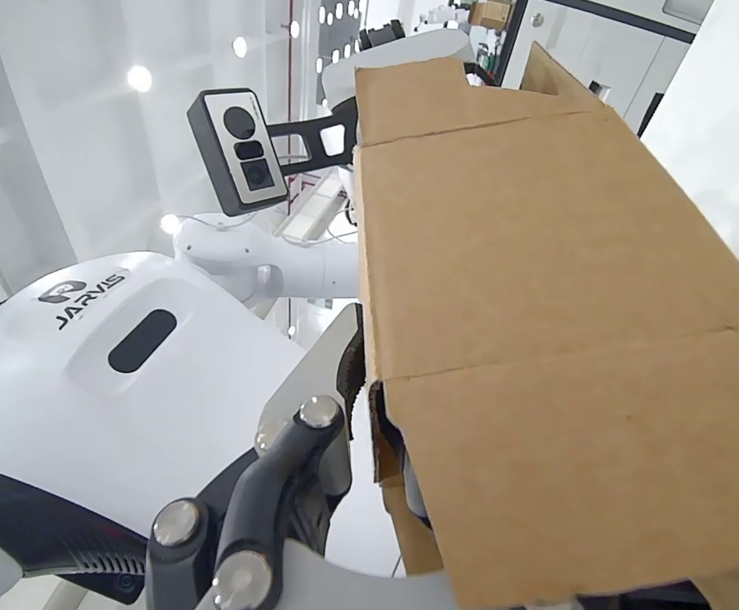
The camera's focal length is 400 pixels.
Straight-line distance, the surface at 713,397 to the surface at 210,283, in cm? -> 43.1 cm.
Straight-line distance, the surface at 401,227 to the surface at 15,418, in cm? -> 32.8 cm.
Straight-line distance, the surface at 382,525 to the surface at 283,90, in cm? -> 703.9 cm.
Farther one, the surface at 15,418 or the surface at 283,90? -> The surface at 283,90.
